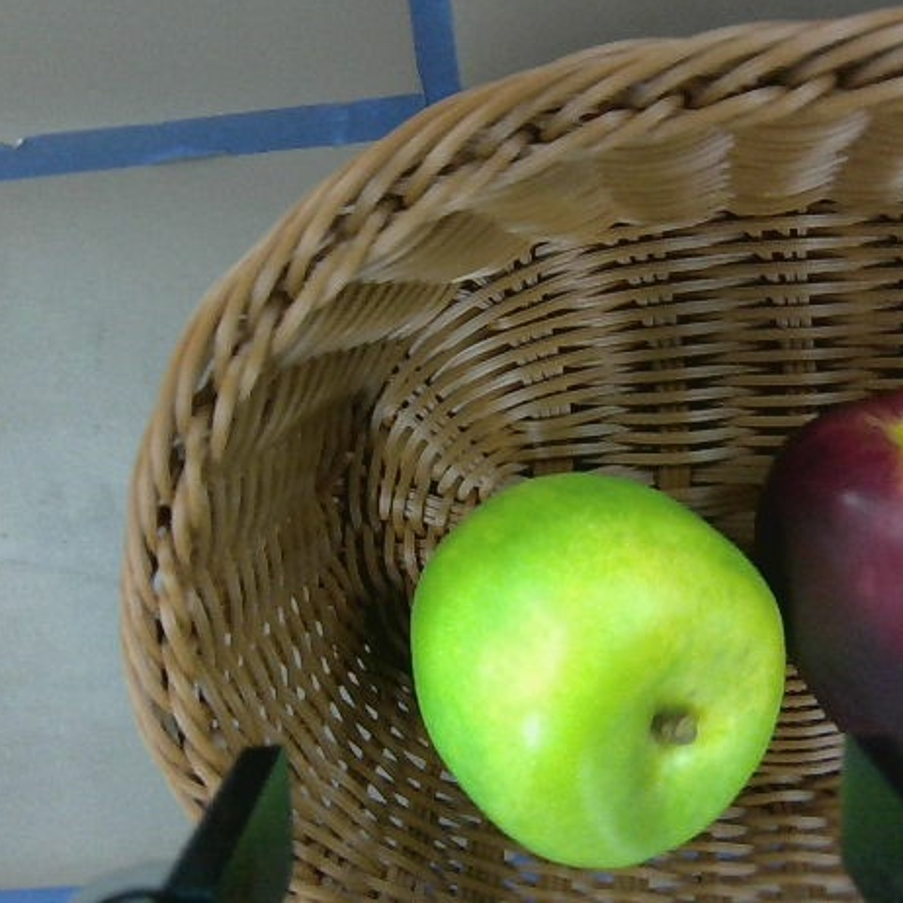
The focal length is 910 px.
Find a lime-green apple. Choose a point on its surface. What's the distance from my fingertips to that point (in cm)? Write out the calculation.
Where the fingertips would meet: at (559, 761), depth ≈ 16.0 cm
Lime-green apple: at (538, 579), depth ≈ 18.9 cm
Ahead = object depth - fingertip depth = 18.9 - 16.0 = 2.9 cm
Right of the fingertips ≈ -0.2 cm
Down from the fingertips ≈ -2.7 cm
Distance = sqrt(ahead^2 + right^2 + down^2) = sqrt(2.9^2 + (-0.2)^2 + (-2.7)^2) = 4.0 cm
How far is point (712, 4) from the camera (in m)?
0.216
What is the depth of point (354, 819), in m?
0.240
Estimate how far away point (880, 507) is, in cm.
19.1
